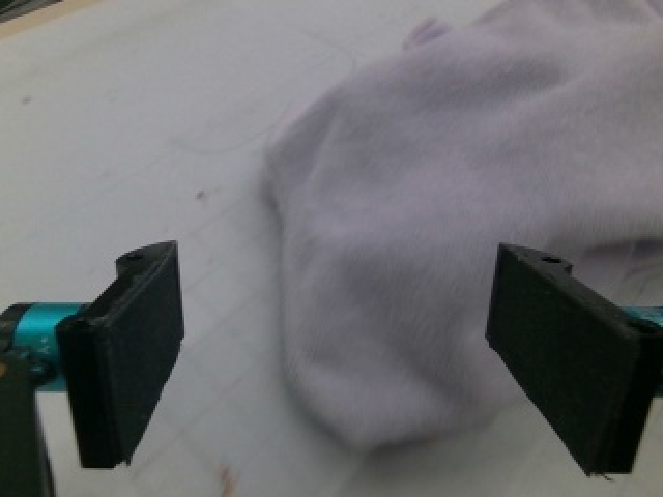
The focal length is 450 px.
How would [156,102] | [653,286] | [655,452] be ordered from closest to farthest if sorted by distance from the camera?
[655,452] < [653,286] < [156,102]

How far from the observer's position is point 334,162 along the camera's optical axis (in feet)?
0.58

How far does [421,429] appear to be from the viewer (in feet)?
0.51

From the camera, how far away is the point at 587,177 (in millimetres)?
142

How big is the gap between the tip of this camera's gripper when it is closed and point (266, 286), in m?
0.09

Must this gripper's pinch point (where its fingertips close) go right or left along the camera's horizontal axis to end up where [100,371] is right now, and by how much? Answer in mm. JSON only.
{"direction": "left", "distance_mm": 34}

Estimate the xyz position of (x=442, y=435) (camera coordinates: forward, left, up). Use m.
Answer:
(0.164, -0.039, -0.067)

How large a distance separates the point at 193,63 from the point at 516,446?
296 millimetres

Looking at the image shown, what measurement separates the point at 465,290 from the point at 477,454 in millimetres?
69

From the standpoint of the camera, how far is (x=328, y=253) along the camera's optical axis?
0.514ft

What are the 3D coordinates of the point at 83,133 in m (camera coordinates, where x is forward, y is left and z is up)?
(0.258, 0.149, 0.069)

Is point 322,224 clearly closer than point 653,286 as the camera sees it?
Yes

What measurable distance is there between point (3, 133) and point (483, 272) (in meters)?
0.28

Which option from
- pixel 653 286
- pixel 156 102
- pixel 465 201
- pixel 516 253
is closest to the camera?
pixel 516 253

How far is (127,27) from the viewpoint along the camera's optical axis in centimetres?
33.9

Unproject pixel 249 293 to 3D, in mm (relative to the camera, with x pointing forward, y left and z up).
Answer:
(196, 36, -20)

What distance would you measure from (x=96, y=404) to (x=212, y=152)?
205 mm

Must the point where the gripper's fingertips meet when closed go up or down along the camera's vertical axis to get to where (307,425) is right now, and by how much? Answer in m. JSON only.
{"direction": "down", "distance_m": 0.057}

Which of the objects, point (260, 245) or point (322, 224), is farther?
point (260, 245)

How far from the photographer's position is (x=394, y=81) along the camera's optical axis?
178 mm

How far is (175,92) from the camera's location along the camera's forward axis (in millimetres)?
286

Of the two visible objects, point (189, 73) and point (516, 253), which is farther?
point (189, 73)

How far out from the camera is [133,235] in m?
0.21

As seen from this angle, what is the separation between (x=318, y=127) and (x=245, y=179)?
0.203 ft

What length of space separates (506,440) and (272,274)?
0.11 m

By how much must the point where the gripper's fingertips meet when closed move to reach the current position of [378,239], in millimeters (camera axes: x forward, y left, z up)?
(32, -15, 10)

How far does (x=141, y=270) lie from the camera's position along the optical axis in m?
0.09
